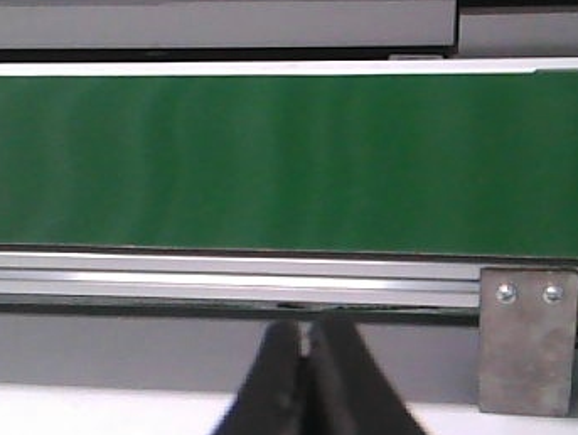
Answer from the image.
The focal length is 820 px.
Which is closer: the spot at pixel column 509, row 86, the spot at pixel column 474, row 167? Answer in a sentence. In the depth comparison of the spot at pixel column 509, row 86 and the spot at pixel column 474, row 167, the closer one is the spot at pixel column 474, row 167.
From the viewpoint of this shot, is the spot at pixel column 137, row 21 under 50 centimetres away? no
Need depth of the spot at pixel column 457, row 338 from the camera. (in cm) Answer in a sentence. The spot at pixel column 457, row 338 lies at roughly 35.9 centimetres from the camera.
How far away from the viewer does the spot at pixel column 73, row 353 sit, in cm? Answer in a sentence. The spot at pixel column 73, row 353 sits 37.9 centimetres from the camera.
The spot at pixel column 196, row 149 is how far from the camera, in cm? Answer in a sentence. The z-distance from the camera to the spot at pixel column 196, row 149 is 37.2 centimetres.
